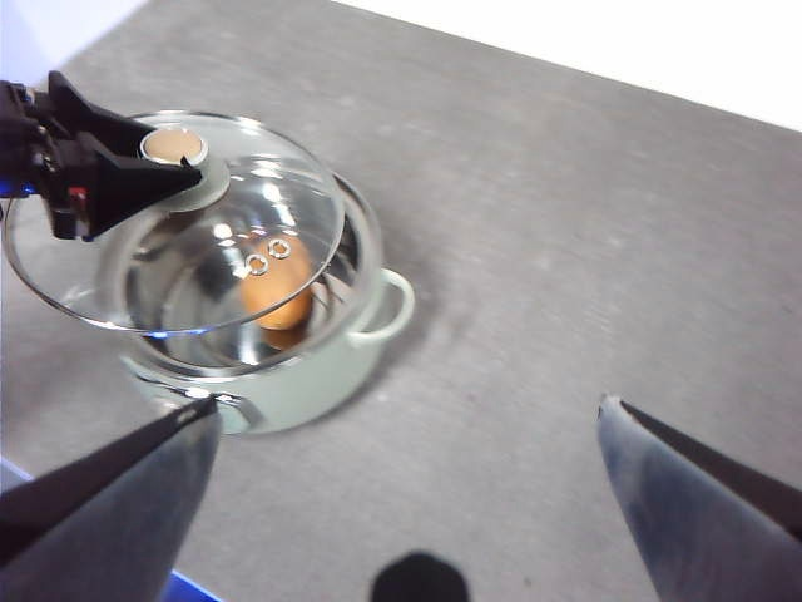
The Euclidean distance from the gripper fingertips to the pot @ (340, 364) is 0.339 m.
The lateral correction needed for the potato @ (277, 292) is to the left.
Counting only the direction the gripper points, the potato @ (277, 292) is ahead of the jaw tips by 0.357 m.
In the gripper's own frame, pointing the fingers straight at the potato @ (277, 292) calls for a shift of 0.118 m left and 0.105 m down.
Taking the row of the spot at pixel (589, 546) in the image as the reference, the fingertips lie above it.
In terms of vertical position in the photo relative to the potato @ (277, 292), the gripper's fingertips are further down.
